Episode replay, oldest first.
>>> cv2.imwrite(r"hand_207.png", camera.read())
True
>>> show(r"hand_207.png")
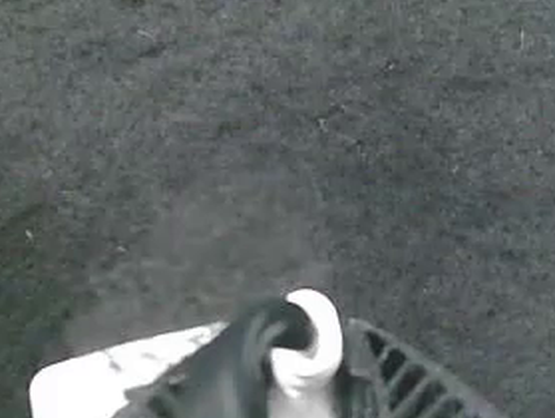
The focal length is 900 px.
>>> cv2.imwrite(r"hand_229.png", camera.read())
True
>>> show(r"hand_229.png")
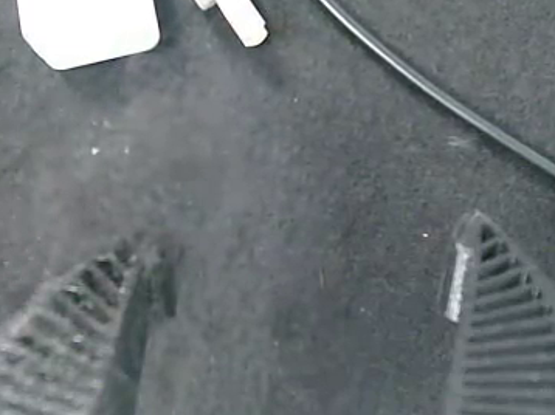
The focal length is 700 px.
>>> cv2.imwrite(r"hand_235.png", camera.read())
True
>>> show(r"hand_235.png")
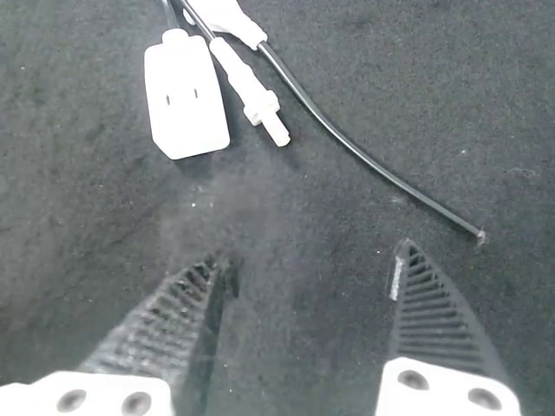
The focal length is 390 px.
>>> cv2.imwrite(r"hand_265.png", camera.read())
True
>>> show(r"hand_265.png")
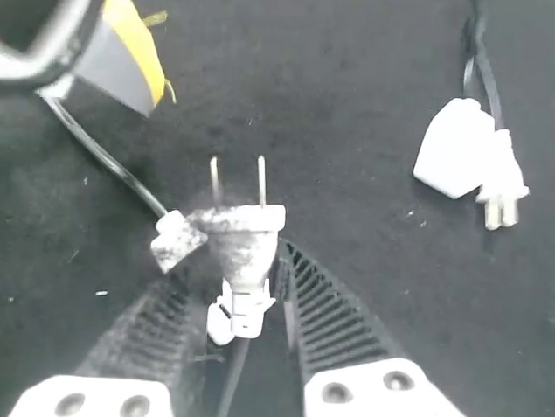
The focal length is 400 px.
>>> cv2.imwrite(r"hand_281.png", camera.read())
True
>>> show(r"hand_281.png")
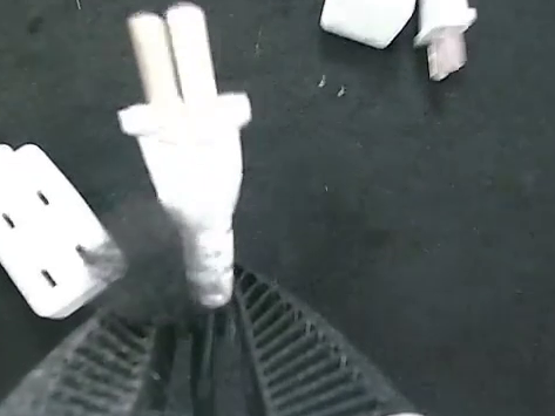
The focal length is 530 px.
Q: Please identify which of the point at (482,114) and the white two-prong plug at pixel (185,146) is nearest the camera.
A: The white two-prong plug at pixel (185,146)
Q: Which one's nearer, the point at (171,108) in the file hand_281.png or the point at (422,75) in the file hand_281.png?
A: The point at (171,108) in the file hand_281.png
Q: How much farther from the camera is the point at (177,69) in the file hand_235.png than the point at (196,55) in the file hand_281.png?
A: 7.9 cm
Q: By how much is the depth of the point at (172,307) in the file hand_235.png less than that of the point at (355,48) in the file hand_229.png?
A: 7.6 cm
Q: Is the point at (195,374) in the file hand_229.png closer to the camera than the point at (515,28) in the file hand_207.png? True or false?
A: True
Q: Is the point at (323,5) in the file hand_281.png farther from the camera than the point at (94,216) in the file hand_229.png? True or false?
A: True
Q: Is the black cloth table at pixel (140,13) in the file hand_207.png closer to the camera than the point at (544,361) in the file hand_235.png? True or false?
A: False
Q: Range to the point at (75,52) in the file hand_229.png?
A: About 17.0 cm
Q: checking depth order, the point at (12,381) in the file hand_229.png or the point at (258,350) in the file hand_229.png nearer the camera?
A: The point at (12,381) in the file hand_229.png
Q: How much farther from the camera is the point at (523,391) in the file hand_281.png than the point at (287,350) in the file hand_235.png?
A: 3.7 cm
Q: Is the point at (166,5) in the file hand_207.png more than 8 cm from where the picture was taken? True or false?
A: True
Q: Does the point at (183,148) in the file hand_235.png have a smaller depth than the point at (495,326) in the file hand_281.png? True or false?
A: True
